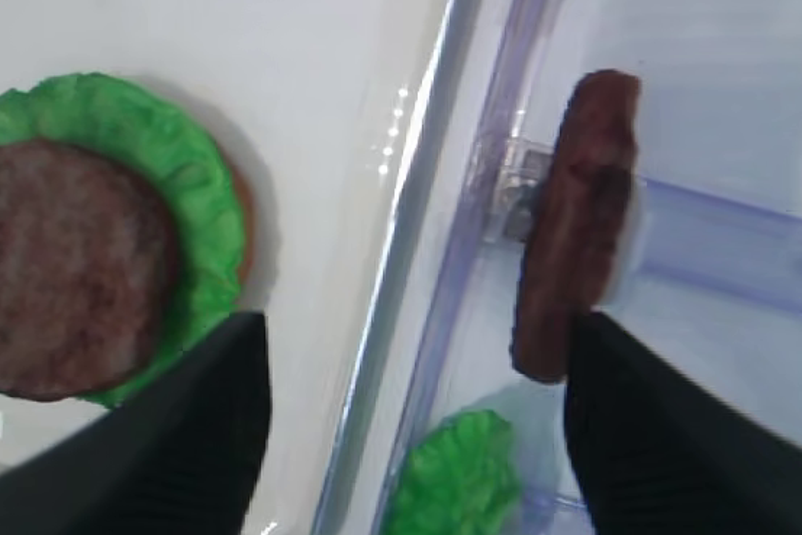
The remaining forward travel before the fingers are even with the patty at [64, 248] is 112 millimetres.
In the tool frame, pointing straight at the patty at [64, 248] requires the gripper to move down.
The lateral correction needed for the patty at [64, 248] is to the left.
